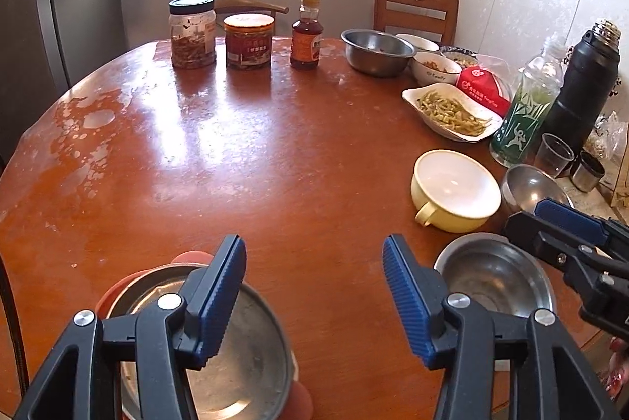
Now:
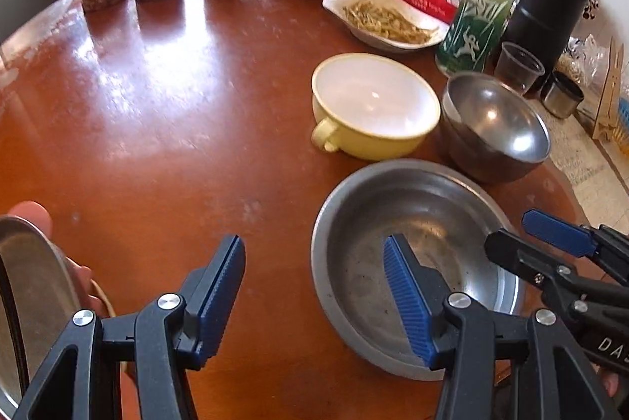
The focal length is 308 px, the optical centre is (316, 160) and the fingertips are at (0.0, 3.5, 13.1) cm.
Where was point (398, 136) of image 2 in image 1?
[474, 216]
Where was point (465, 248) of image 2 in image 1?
[516, 293]
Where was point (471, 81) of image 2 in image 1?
[522, 171]
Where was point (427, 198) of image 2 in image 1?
[492, 259]
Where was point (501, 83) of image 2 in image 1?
[543, 171]
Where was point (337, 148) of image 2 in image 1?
[429, 223]
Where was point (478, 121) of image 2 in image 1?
[525, 202]
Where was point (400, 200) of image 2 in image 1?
[474, 260]
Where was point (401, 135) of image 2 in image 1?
[476, 215]
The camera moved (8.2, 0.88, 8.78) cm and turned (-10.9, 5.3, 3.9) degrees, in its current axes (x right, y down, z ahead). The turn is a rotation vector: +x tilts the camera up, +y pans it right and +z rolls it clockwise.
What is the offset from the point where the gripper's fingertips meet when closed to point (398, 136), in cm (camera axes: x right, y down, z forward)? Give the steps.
In image 1: (474, 216)
Lens distortion: too large to triangulate
Depth ~ 22.3 cm
Right of the camera ~ 6.1 cm
Down from the camera ~ -1.8 cm
From the fingertips = (right, down, depth) - fingertips = (6.1, -1.8, 22.3) - (0.0, 3.5, 13.1) = (6.1, -5.3, 9.2) cm
Would closing now pinch that exact spot? no
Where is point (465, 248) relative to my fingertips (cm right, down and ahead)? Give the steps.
In image 1: (516, 293)
Lens distortion: too large to triangulate
Depth ~ 21.2 cm
Right of the camera ~ 11.6 cm
Down from the camera ~ 6.8 cm
From the fingertips = (right, down, depth) - fingertips = (11.6, 6.8, 21.2) - (0.0, 3.5, 13.1) = (11.6, 3.3, 8.1) cm
Would closing now pinch that exact spot? no
